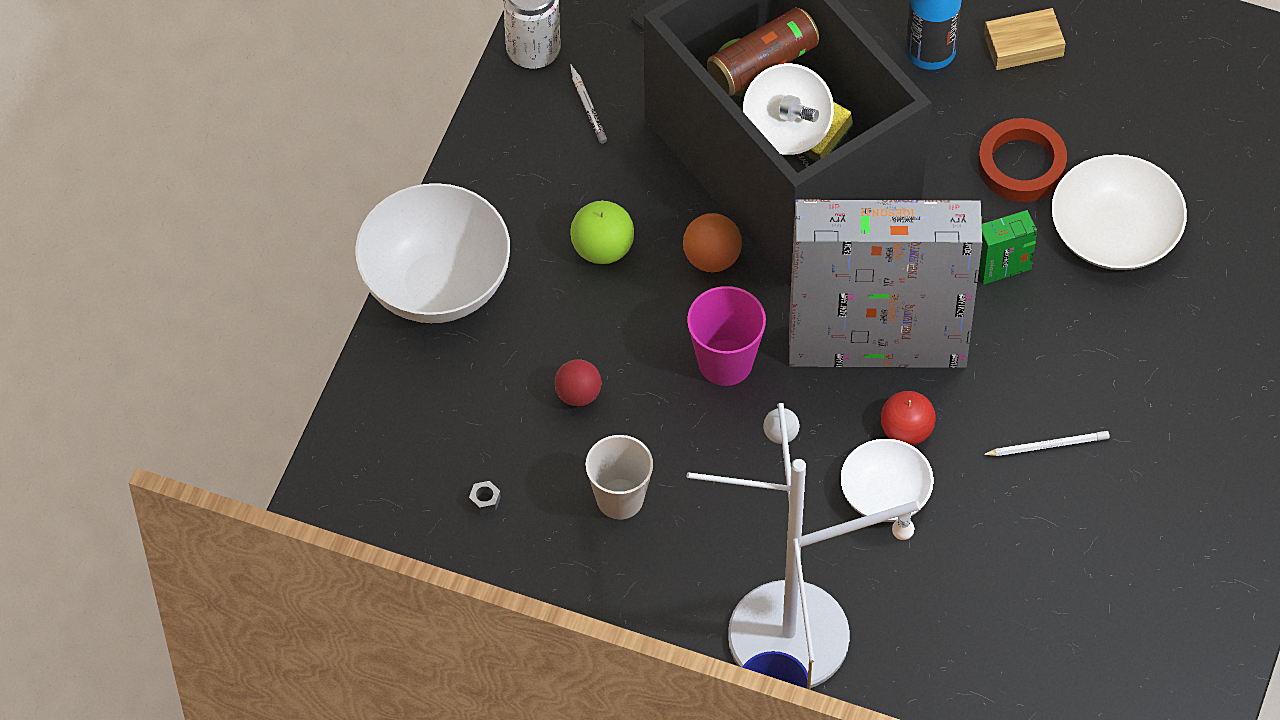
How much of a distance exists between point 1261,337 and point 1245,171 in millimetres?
237

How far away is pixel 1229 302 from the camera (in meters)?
4.866

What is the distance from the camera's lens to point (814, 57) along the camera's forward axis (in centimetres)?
494.5

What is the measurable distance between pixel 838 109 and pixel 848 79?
7.1 cm

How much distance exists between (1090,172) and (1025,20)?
23.5 centimetres

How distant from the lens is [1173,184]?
490.2cm

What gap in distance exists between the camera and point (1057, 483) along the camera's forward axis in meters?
4.742

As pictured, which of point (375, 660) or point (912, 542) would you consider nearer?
point (375, 660)

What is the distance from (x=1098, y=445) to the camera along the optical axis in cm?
476.7

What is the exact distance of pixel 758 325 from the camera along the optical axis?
477.0 cm

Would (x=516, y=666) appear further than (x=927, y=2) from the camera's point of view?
No

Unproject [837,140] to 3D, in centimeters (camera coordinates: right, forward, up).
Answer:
(23.6, 483.9, 26.2)

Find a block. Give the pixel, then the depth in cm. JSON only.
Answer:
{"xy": [1024, 38], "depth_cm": 502.8}

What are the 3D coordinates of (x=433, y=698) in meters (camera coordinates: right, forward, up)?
(-0.224, 4.397, -0.367)

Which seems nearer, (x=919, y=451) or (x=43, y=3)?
(x=919, y=451)

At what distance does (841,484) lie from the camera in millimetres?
4706

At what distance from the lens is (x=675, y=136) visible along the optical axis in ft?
16.223

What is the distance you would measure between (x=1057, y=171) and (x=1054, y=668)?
662 millimetres
